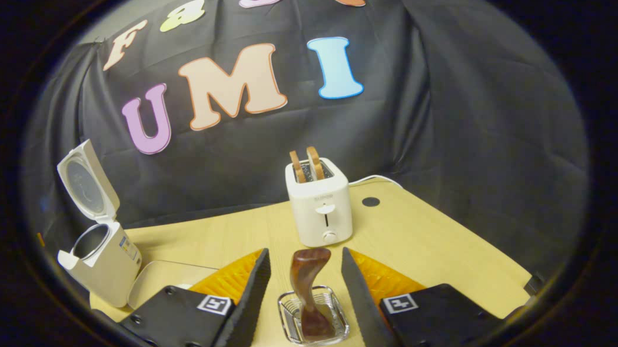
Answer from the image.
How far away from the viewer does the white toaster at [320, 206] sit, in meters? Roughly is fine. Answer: 0.34m
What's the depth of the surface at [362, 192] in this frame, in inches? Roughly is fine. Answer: 24in
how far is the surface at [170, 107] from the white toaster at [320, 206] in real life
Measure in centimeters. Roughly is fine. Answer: 67cm
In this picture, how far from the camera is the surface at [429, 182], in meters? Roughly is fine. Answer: 0.76m
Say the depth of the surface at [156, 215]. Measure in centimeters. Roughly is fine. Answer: 63cm
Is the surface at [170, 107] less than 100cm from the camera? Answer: Yep
